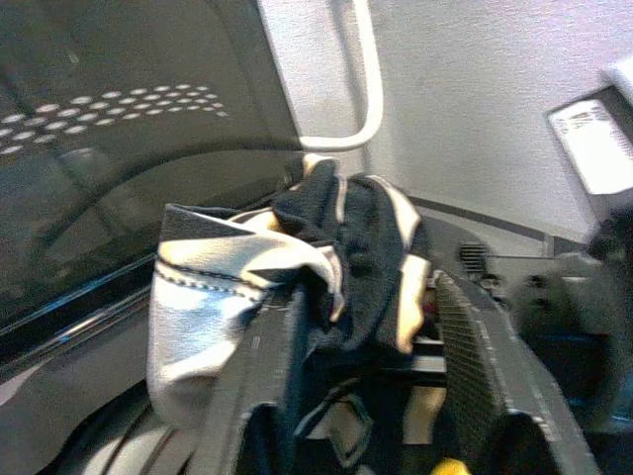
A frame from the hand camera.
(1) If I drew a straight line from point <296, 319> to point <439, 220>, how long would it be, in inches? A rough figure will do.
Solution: The straight-line distance between point <296, 319> and point <439, 220> is 13 in.
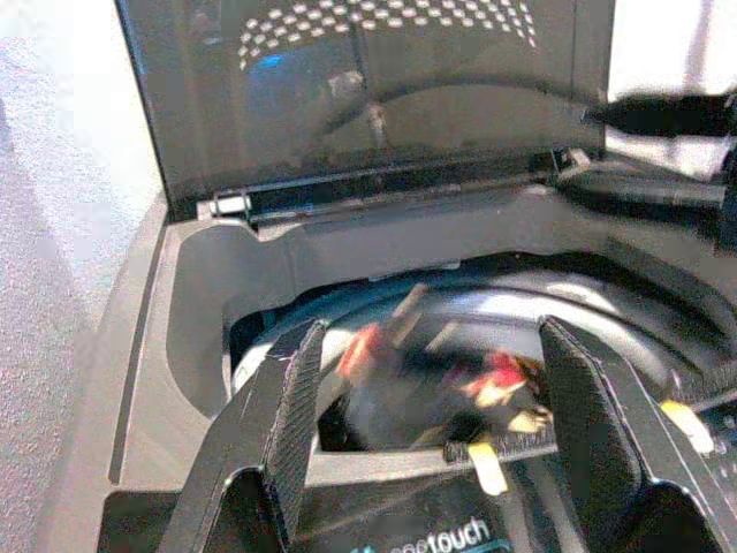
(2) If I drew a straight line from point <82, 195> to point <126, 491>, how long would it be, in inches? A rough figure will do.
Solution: The straight-line distance between point <82, 195> and point <126, 491> is 19 in.
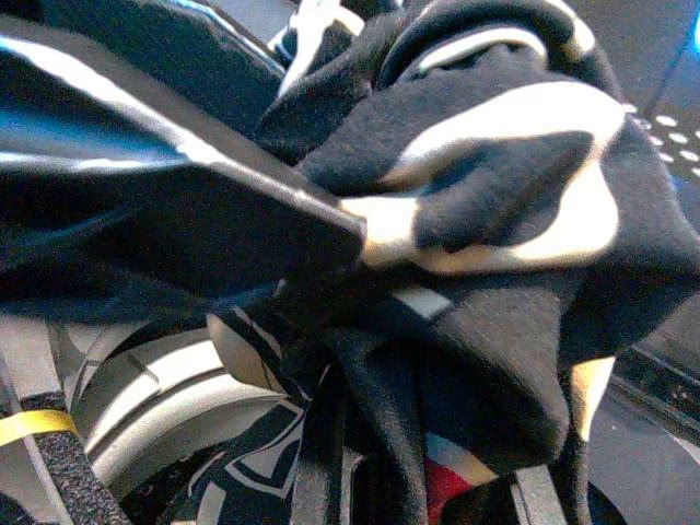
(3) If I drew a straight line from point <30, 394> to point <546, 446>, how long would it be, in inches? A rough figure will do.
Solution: The straight-line distance between point <30, 394> and point <546, 446> is 9 in.
